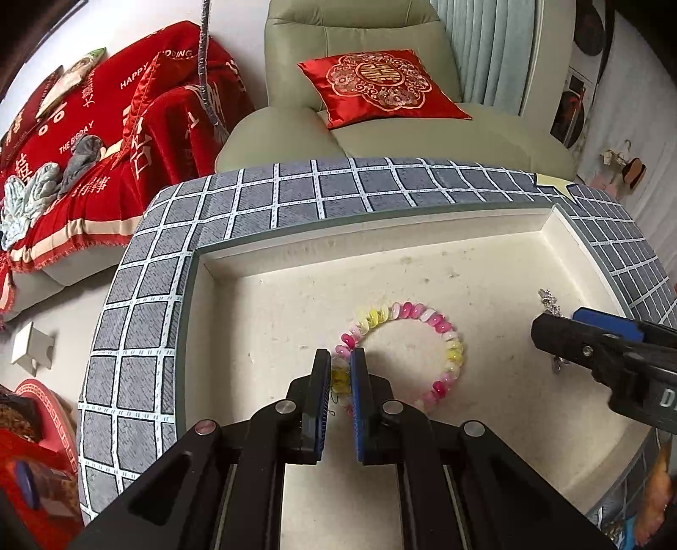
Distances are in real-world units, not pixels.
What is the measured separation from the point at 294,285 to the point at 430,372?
95mm

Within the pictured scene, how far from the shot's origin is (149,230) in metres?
0.202

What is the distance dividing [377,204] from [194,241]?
0.524 ft

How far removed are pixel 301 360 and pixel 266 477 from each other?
0.086 metres

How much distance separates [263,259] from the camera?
0.519ft

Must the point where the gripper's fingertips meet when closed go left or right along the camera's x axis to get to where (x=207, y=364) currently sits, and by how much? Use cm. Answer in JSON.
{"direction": "left", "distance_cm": 7.3}

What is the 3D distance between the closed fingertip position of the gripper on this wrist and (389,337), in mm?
29

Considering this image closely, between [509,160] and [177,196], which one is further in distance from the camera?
[509,160]

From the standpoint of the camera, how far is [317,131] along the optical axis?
49.1cm

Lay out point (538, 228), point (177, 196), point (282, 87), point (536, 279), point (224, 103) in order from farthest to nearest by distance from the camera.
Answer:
point (224, 103) → point (282, 87) → point (177, 196) → point (538, 228) → point (536, 279)

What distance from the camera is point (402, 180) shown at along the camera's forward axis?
0.777 feet

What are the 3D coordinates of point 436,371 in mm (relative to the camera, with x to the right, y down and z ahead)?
(50, 43, 126)

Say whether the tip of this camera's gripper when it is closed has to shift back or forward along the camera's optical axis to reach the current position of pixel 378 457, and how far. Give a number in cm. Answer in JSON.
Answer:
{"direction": "back", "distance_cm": 6.7}

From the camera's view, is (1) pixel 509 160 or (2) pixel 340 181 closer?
(2) pixel 340 181

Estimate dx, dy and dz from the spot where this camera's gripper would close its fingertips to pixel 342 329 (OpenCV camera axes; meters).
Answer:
(0.001, -0.013, 0.012)

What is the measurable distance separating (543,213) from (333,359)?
213 mm

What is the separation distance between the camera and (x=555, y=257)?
17.5 centimetres

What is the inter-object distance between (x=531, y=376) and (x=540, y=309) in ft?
0.176

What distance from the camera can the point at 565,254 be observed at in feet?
0.548

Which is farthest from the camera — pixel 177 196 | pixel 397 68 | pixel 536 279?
pixel 397 68

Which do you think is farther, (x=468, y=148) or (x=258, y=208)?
(x=468, y=148)

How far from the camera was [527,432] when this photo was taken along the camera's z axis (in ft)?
0.333

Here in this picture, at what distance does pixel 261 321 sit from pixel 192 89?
0.714 meters

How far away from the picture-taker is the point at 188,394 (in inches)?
3.89

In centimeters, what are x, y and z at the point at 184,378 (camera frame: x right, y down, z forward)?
(-7.3, 4.1, 10.1)

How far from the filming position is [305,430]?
7.0 centimetres

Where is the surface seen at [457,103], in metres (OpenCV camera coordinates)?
(0.442, -0.710, 0.740)
